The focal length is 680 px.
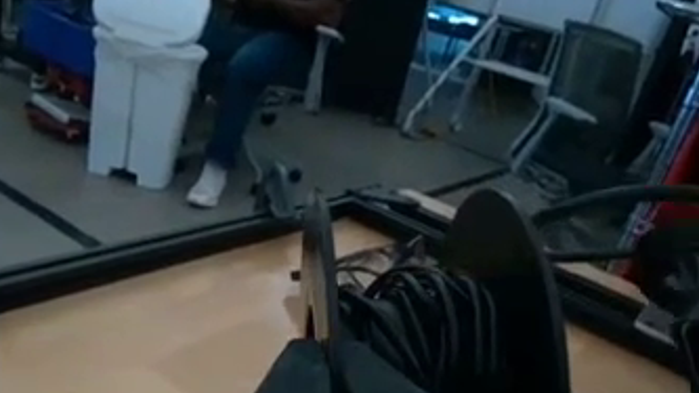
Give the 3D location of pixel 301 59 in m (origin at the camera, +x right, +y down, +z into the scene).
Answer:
(-0.215, -0.579, 2.960)

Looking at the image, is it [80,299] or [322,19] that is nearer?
[80,299]

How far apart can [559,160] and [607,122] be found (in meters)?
0.262

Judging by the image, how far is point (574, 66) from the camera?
10.604 feet

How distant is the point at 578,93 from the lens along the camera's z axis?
318.2 cm

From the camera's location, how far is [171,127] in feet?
8.886

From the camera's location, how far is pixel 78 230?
225.4cm

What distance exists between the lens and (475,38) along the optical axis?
4.512m

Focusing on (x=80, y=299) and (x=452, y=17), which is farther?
(x=452, y=17)

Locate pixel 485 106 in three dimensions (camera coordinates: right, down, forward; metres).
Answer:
(0.904, -0.599, 4.786)

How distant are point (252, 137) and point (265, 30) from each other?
0.805 metres

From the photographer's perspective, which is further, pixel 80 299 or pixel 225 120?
pixel 225 120

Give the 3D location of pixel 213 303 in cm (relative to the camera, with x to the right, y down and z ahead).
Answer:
(-9.5, 7.5, 46.2)

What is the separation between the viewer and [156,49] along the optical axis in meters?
2.541

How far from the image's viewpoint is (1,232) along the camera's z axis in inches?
82.45

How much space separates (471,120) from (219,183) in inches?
96.31

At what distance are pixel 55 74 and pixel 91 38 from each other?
1.390ft

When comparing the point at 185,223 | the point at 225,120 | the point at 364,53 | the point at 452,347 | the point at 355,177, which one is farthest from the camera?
the point at 364,53

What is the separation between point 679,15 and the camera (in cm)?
176.1

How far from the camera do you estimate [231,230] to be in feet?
1.822

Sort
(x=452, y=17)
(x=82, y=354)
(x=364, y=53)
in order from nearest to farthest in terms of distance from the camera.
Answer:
(x=82, y=354)
(x=364, y=53)
(x=452, y=17)

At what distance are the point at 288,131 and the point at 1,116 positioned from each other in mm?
1518

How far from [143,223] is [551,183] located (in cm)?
176.8
